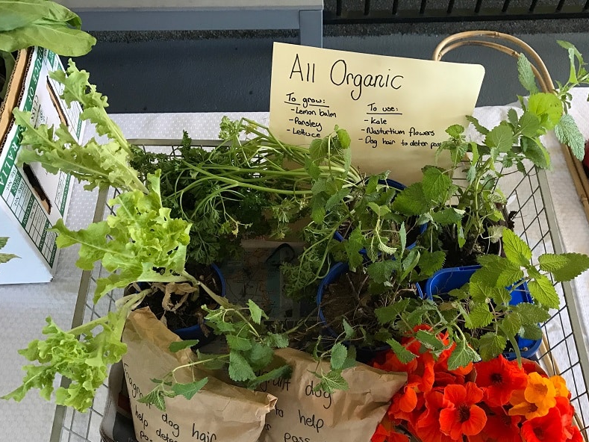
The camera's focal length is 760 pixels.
Can I get the width of the blue plastic seedling pot located at (461, 279), in meters? -> 0.123
What's the depth of the blue plastic seedling pot located at (461, 279) in this frame, in meters? -> 0.770
What's the z-distance of the brown paper bag located at (195, 419) from the camera, in meters? -> 0.685
